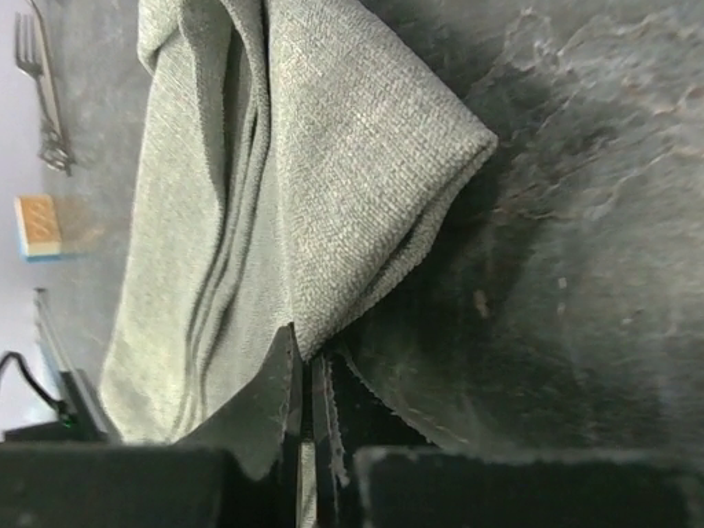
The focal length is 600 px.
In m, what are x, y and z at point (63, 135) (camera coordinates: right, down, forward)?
(-0.251, -0.112, 0.502)

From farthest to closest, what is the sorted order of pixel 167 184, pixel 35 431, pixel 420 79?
pixel 35 431 > pixel 167 184 > pixel 420 79

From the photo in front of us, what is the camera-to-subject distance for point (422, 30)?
13.6cm

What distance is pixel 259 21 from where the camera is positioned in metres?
0.165

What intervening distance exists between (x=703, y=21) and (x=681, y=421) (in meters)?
0.061

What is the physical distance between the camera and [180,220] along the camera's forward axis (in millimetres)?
228

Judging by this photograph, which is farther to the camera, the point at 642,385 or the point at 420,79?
the point at 420,79

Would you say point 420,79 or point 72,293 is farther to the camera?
point 72,293

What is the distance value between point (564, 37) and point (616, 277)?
0.043 m

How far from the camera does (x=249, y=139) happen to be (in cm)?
18.7

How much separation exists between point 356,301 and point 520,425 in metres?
0.043

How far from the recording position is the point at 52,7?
49.7 centimetres

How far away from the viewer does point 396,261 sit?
13.1cm

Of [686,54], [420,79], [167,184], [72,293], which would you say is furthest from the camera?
[72,293]

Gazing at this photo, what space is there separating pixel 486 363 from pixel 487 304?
0.042 ft

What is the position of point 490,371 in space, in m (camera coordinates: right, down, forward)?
(0.029, 0.023, 0.128)

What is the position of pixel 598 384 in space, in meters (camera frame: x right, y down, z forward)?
(0.044, 0.021, 0.108)

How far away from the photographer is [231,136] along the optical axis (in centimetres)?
20.2

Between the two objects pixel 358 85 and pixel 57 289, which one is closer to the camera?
pixel 358 85

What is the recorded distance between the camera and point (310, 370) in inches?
4.33

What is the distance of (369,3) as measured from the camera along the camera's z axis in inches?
5.90

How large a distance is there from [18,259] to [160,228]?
23.33 inches
